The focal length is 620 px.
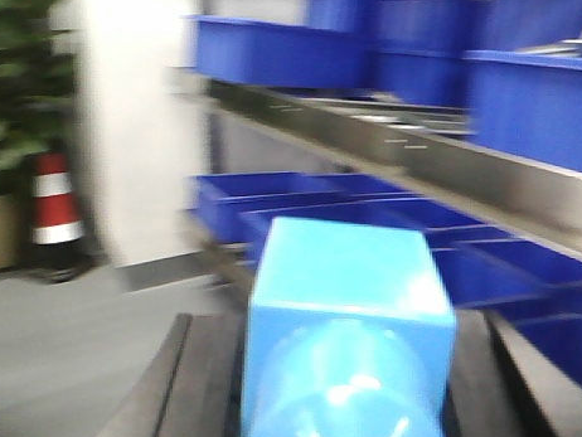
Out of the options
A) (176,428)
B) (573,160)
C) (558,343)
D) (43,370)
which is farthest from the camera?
(43,370)

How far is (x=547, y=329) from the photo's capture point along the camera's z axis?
158.8cm

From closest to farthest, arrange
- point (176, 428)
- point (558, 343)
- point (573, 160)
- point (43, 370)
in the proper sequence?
point (176, 428), point (573, 160), point (558, 343), point (43, 370)

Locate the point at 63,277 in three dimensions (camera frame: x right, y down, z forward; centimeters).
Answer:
(-106.7, 27.6, 305.6)

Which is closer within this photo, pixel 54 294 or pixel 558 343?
pixel 558 343

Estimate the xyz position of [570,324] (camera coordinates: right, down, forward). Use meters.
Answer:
(0.726, 0.276, 1.602)

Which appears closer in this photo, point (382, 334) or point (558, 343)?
point (382, 334)

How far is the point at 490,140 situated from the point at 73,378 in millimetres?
1854

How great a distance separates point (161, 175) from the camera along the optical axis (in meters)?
2.797

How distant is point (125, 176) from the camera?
109.11 inches

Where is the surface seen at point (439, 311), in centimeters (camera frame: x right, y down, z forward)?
(2.2, 1.4, 9.1)

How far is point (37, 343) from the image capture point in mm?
2525

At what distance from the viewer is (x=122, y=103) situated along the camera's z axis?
2.656 meters

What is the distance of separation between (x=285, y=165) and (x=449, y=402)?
2.812 m

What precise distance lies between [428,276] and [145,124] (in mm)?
2714

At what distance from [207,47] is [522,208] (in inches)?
50.01

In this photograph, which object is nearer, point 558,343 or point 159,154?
point 558,343

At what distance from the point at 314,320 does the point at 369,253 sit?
0.023 m

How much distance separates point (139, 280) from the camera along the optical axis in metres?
2.918

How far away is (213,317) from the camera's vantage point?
11.8 centimetres

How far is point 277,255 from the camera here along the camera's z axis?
108mm

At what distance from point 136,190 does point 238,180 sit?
48.5 centimetres

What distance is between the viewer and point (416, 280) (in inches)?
3.94
